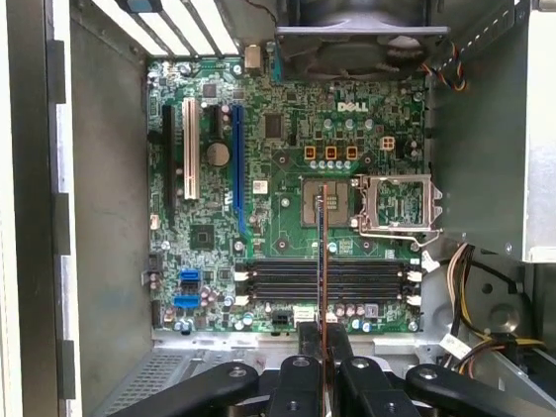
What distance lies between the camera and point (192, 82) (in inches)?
13.71

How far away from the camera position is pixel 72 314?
0.681 ft

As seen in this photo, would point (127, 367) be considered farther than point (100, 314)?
Yes

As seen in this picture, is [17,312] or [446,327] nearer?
[17,312]

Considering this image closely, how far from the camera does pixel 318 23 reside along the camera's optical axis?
20.4 centimetres

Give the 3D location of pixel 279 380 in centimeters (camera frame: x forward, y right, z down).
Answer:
(10.7, 0.0, 4.7)

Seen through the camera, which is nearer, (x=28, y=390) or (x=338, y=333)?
(x=338, y=333)

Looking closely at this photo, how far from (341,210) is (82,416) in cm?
23.5

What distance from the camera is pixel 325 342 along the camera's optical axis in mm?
146

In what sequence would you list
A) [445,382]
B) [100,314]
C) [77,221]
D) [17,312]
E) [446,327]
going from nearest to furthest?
[445,382], [17,312], [77,221], [100,314], [446,327]

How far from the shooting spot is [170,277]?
0.358 metres

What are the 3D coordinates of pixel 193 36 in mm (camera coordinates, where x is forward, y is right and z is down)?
(302, -65, -132)

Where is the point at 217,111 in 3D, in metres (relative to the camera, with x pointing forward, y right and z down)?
(0.341, -0.052, -0.084)

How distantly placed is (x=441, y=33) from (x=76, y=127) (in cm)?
22.1

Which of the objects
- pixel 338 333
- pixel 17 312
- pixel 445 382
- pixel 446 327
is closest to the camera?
pixel 445 382

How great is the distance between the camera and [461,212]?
0.280 m

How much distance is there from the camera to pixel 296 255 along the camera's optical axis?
350 millimetres

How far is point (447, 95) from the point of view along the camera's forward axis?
1.007 ft

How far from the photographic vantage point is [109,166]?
0.961ft

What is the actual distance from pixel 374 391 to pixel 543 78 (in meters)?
0.187

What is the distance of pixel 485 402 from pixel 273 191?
0.269 metres

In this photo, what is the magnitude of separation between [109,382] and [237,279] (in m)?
0.122

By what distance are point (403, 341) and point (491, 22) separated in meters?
0.267
